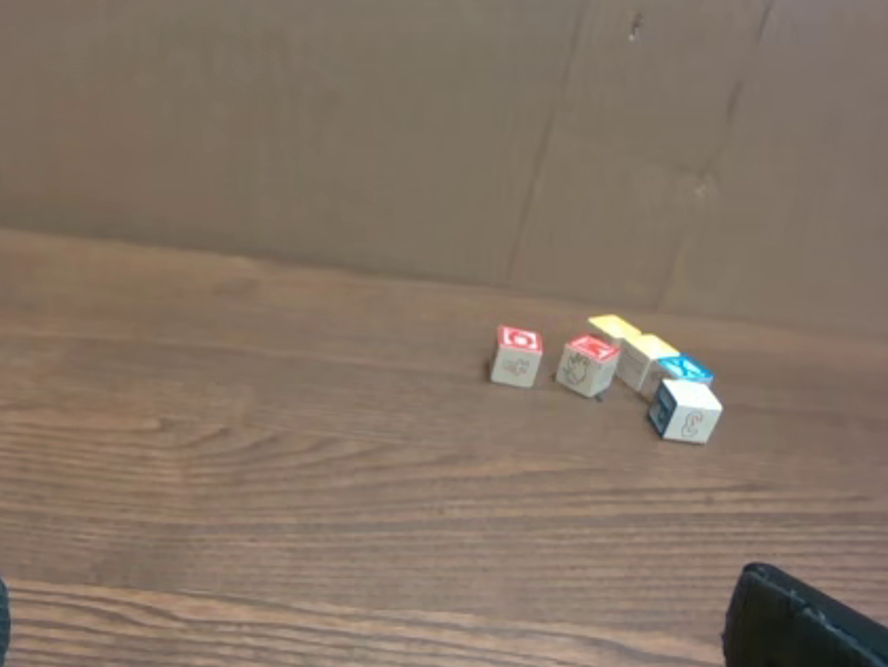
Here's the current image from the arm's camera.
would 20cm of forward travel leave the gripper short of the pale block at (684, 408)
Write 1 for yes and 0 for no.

1

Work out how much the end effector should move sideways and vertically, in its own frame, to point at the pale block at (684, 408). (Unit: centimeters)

right: 20.9; down: 14.8

